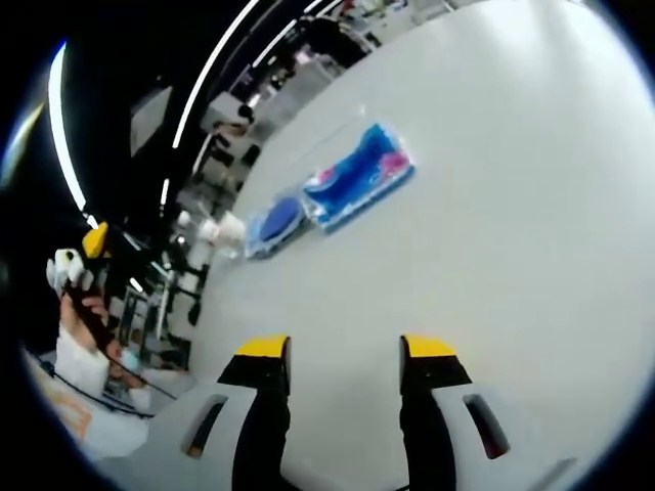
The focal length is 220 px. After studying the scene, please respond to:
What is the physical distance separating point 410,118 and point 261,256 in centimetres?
33.0

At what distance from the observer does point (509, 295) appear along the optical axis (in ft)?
0.316

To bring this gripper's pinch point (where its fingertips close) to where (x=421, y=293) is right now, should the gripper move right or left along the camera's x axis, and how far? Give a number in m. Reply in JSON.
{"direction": "right", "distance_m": 0.047}

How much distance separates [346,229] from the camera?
236 millimetres

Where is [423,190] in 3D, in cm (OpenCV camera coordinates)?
(7.6, -4.4, 18.2)

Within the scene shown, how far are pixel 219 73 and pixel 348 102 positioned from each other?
406.7 centimetres

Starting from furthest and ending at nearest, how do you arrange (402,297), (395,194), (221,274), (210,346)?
(221,274)
(210,346)
(395,194)
(402,297)

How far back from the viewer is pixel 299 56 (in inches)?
85.98

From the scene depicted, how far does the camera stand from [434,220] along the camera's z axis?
0.527 feet

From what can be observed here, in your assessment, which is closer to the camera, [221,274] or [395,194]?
[395,194]

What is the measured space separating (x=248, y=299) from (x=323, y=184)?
0.239 metres

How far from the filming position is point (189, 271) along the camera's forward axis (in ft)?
2.621

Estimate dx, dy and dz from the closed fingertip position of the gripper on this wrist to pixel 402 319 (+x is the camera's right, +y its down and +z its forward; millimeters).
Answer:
(34, 2, 15)

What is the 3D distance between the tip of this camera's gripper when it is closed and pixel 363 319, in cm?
4.1

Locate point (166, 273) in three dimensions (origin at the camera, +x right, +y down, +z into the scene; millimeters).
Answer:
(-637, 128, 605)

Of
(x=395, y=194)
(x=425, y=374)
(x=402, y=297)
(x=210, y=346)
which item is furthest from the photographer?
(x=210, y=346)

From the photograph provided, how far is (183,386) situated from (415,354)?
67.0cm

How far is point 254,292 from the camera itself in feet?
1.109

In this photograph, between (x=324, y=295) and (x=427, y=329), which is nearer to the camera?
(x=427, y=329)

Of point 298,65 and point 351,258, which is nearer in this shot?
point 351,258

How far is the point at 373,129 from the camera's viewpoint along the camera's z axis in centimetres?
21.1

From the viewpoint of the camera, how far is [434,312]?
129 millimetres

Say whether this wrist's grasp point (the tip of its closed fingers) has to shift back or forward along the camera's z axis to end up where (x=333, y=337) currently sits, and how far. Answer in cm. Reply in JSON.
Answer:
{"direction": "forward", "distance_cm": 5.2}

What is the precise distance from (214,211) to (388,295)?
4.636 metres

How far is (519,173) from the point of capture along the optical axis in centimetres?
11.6

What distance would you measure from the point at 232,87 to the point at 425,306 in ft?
12.928

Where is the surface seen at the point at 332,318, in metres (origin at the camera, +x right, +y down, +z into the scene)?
(-0.006, 0.074, 0.191)
